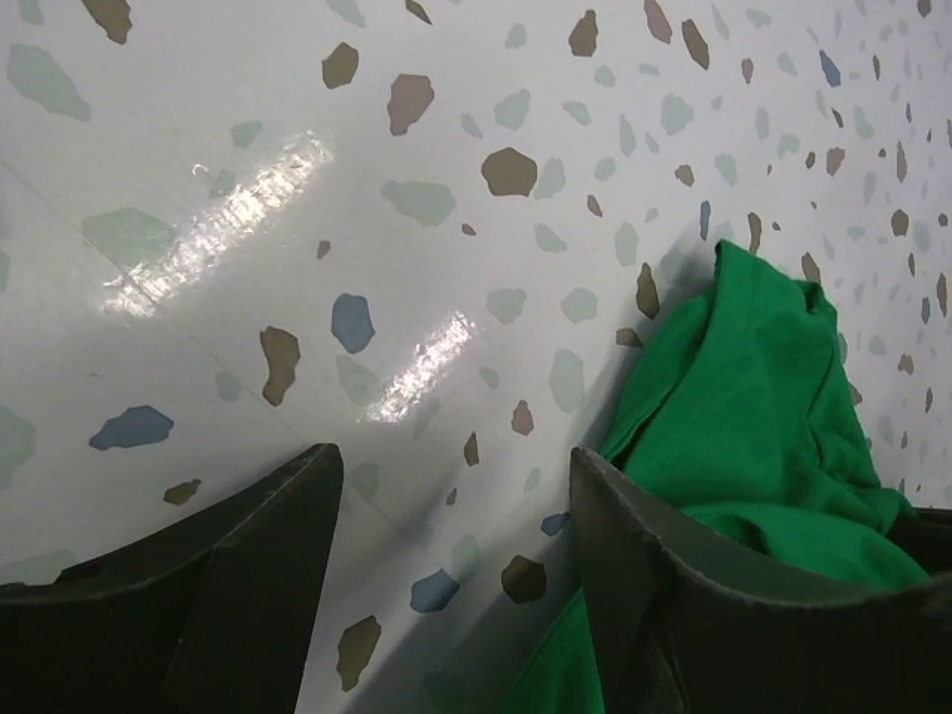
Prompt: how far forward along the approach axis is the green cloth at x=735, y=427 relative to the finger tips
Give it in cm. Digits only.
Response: 4.0

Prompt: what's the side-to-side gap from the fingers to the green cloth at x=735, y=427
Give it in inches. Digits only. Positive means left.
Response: -3.9

